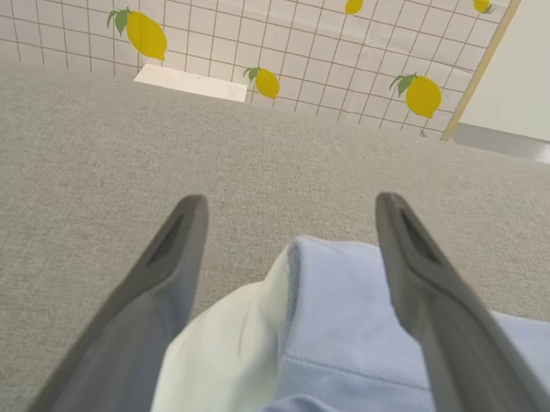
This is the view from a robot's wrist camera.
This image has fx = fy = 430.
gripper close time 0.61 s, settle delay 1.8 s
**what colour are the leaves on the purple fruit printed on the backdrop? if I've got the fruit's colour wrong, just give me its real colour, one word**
Yellow

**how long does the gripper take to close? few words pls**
0.61 s

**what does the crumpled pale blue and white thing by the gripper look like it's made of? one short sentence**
It looks like soft fabric.

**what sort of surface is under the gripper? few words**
flat grey textured surface

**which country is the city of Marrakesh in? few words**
Morocco

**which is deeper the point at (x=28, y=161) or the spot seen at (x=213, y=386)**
the point at (x=28, y=161)

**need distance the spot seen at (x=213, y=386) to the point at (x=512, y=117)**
around 1.169 m

